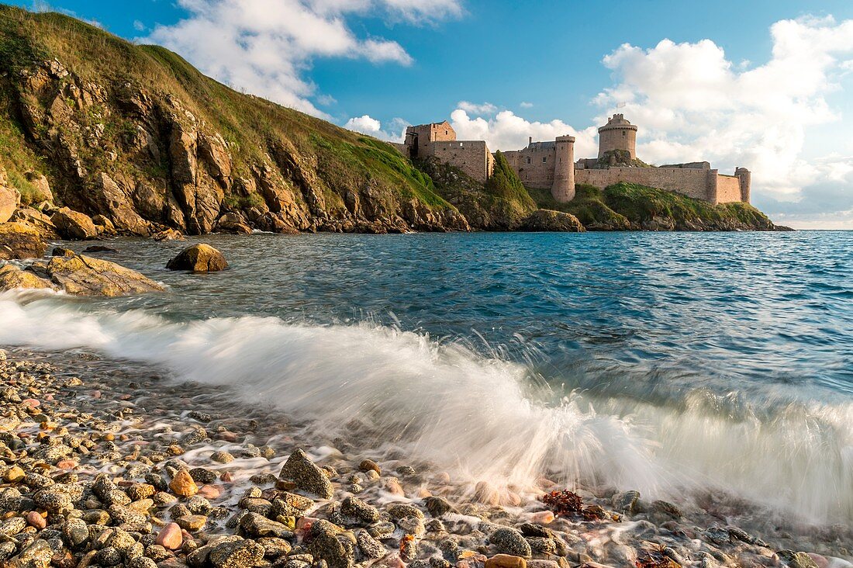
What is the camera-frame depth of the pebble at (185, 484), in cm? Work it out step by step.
Edges: (176, 472), (191, 496)
True size across the line of sight ≈ 20.9 cm
Size in the image = √((191 - 176)² + (496 - 472)²) = 28 px
Focal length ≈ 440 px
Depth = focal length · true size / size in the image = 440 · 20.9 / 28 = 328.4 cm
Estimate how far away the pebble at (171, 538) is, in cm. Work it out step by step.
Edges: (171, 522), (171, 550)
True size across the line of sight ≈ 16.5 cm
Size in the image = 550 - 522 = 28 px
Depth = focal length · true size / size in the image = 440 · 16.5 / 28 = 259.3 cm
